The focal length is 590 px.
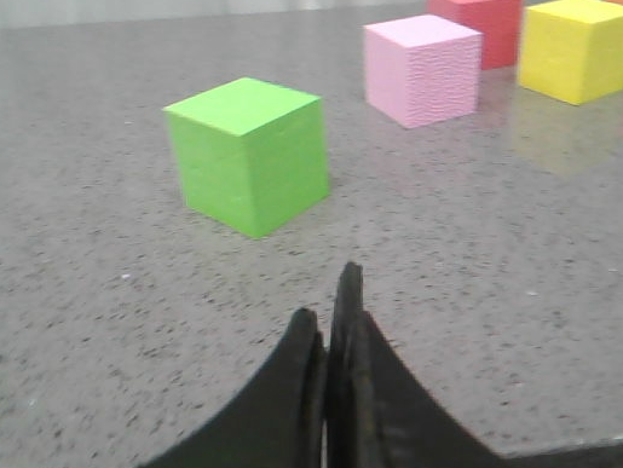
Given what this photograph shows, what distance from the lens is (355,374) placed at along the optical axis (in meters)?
0.089

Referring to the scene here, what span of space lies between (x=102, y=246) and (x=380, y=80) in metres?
0.234

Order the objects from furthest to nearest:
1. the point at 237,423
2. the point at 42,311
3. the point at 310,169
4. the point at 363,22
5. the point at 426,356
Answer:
the point at 363,22 > the point at 310,169 > the point at 42,311 > the point at 426,356 > the point at 237,423

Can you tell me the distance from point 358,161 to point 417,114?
0.222 feet

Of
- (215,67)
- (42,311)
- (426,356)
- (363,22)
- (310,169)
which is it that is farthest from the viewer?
(363,22)

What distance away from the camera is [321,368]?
10.8 cm

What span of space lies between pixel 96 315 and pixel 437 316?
0.153 metres

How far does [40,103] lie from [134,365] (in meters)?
0.347

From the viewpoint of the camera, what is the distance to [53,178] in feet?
1.288

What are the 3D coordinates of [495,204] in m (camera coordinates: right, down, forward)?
(0.104, -0.016, 0.332)

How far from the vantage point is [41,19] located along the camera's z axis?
73.0 centimetres

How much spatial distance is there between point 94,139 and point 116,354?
235mm

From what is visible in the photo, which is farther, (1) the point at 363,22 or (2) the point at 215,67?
(1) the point at 363,22

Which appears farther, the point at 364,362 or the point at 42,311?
the point at 42,311

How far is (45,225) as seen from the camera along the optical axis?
1.130ft

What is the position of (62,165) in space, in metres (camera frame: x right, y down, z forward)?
(-0.167, -0.046, 0.407)

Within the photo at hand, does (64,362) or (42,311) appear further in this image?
(42,311)

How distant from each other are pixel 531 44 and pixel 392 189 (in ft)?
0.662

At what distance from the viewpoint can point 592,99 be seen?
0.446m

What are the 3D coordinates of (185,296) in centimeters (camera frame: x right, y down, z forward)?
(-5.9, 2.9, 28.2)

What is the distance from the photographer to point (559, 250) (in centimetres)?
29.3

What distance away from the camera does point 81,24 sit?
731 mm

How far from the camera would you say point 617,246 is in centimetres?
29.3
